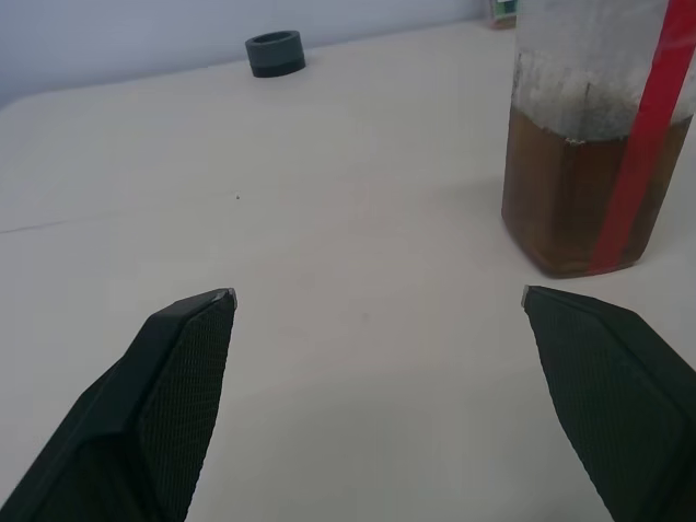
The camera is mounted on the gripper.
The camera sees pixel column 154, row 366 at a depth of 64 mm.
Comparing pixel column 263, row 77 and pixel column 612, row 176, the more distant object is pixel column 263, row 77.
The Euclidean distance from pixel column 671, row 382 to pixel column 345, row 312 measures 132 mm.
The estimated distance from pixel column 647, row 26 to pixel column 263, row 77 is 459 mm.
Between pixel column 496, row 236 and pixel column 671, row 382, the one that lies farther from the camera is pixel column 496, row 236.
